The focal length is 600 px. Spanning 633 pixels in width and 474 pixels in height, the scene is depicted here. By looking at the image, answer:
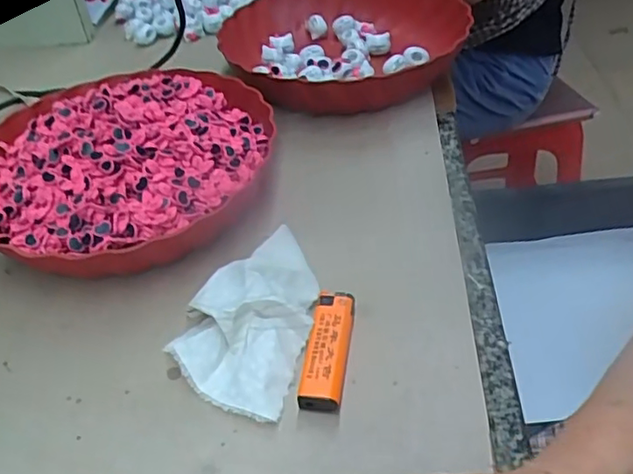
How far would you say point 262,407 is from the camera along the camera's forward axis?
1.083 ft

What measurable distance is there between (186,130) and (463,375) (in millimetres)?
275

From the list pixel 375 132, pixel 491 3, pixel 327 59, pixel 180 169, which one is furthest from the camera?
pixel 491 3

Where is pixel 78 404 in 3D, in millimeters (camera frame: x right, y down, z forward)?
(-140, 99, 351)

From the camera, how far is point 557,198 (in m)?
0.694

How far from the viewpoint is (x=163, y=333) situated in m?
0.385

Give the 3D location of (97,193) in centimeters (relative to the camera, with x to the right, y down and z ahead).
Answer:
(-15.1, -3.0, 41.0)

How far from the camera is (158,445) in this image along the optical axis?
0.329m

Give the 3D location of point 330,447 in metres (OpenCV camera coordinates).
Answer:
(0.007, 0.112, 0.316)

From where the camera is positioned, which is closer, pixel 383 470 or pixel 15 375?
pixel 383 470

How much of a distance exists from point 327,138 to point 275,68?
0.099 meters

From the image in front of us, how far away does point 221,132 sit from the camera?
0.478m

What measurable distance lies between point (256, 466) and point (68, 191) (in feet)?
0.770

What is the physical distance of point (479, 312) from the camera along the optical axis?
0.377 meters

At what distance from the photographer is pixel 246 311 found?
0.360 meters

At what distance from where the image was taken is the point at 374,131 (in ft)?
1.782

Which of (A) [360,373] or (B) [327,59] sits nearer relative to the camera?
(A) [360,373]

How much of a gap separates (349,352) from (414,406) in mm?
50

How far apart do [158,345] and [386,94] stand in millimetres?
297

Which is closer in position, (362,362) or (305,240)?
(362,362)

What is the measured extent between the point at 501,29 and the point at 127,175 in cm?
69.7

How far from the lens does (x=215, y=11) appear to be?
2.432 ft

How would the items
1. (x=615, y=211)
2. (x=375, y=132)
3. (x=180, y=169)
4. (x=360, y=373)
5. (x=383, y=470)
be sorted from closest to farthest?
(x=383, y=470), (x=360, y=373), (x=180, y=169), (x=375, y=132), (x=615, y=211)
